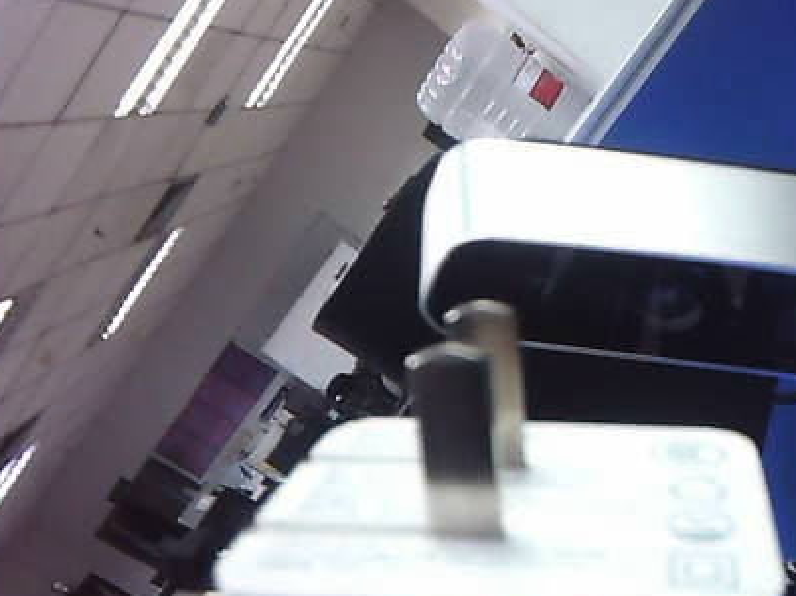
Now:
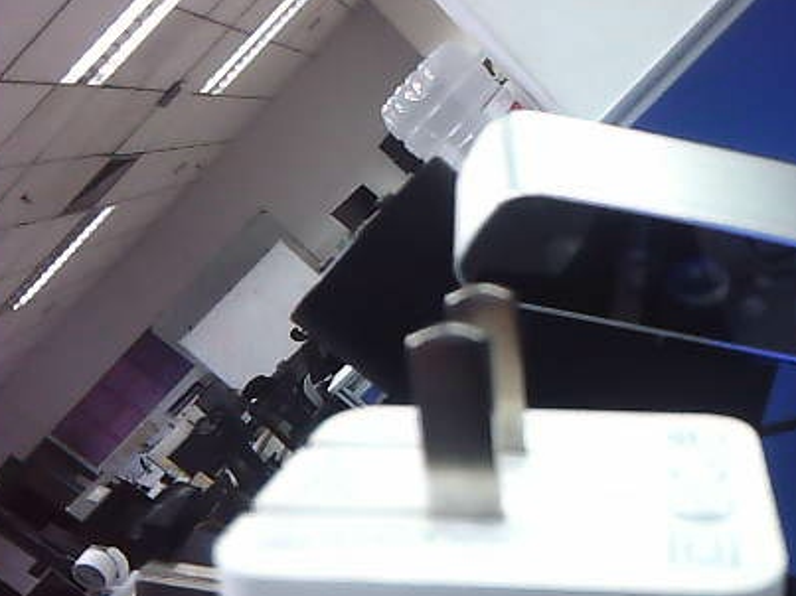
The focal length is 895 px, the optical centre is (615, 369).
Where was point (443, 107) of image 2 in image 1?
[474, 86]
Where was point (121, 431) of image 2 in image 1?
[219, 441]
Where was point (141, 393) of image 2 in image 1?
[233, 403]
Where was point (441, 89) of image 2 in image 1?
[470, 69]
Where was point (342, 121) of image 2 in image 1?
[383, 114]
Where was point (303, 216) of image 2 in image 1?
[359, 213]
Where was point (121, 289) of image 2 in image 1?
[199, 307]
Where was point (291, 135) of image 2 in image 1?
[336, 135]
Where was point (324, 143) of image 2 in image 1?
[369, 138]
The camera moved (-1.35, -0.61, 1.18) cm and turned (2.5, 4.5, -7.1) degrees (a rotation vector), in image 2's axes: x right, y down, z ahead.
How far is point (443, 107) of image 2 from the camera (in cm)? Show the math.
In image 1: (474, 86)
Lens distortion: small
Without the rotation = (474, 86) rotated by (-2.5, -4.5, 7.1) degrees = (437, 105)
Shift in x = 437 - 443 = -6 px, too small to triangulate
Depth by eye ≈ 174.7 cm
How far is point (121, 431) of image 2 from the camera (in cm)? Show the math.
In image 1: (219, 441)
Lens distortion: small
Without the rotation = (219, 441) rotated by (-2.5, -4.5, 7.1) degrees = (122, 428)
Shift in y = 428 - 431 = -3 px, too small to triangulate
Depth by eye ≈ 584.5 cm
